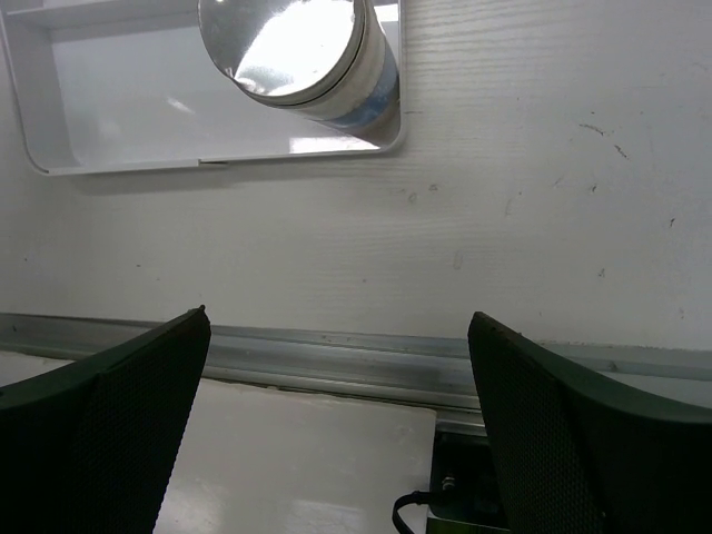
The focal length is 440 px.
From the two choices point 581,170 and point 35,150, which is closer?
point 581,170

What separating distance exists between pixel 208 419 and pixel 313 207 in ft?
0.667

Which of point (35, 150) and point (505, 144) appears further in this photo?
point (35, 150)

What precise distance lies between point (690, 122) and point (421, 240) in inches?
6.84

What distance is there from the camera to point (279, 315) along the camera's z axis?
33.9cm

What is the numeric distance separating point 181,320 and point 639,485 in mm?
120

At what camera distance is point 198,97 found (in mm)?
308

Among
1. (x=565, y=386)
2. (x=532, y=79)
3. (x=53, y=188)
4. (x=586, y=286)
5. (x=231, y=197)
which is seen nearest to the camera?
(x=565, y=386)

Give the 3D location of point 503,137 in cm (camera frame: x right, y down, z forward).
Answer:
(9.4, -8.7, 27.8)

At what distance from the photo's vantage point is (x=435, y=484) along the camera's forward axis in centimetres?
33.4

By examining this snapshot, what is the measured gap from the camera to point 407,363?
32.8 cm

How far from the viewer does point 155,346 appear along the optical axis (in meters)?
0.112

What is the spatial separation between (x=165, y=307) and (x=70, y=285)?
9.2 cm

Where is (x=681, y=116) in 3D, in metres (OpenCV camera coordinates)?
(0.193, -0.093, 0.255)

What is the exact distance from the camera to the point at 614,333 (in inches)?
11.43

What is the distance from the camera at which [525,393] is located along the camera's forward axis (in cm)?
10.0

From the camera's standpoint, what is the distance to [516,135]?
0.905ft
